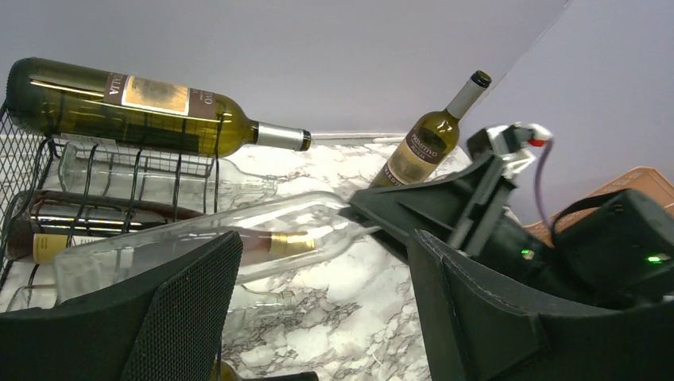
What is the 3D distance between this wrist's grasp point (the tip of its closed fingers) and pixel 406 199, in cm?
13.4

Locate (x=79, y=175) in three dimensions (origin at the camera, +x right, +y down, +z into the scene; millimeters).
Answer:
(-338, -25, 442)

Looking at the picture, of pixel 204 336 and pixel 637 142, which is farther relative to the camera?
pixel 637 142

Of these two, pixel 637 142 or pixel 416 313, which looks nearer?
pixel 416 313

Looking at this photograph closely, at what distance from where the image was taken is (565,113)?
788 millimetres

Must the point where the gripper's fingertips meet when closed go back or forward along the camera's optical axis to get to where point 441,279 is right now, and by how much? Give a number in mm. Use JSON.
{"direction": "back", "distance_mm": 42}

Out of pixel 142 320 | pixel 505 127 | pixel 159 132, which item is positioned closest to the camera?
pixel 142 320

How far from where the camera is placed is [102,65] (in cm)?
42.7

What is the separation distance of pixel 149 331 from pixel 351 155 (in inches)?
26.26

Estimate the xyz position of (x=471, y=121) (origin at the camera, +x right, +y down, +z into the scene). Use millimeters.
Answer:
(378, -210, 985)

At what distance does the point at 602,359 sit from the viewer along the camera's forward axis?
1.92 inches

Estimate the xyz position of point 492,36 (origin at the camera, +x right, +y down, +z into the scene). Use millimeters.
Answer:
(323, -337, 724)

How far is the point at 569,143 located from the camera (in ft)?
2.586

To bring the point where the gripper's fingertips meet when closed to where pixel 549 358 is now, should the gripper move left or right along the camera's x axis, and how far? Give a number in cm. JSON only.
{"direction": "right", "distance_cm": 4.2}

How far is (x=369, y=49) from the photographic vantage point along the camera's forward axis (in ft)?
1.974

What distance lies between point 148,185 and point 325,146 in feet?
1.133

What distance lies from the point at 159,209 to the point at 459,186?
328 millimetres

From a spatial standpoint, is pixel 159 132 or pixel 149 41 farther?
pixel 149 41

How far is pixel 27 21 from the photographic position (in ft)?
1.185

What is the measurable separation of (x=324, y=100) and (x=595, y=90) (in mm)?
591

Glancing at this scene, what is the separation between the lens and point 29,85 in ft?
0.999

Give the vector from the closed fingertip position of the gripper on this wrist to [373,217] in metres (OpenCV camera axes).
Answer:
(0.033, -0.001, 0.111)

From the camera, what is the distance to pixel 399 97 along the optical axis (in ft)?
2.473

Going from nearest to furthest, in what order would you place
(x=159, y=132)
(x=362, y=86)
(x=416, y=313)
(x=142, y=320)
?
(x=142, y=320), (x=159, y=132), (x=416, y=313), (x=362, y=86)

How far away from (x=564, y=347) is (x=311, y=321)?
44.0cm

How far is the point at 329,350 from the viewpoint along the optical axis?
446 millimetres

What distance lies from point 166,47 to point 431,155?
16.02 inches
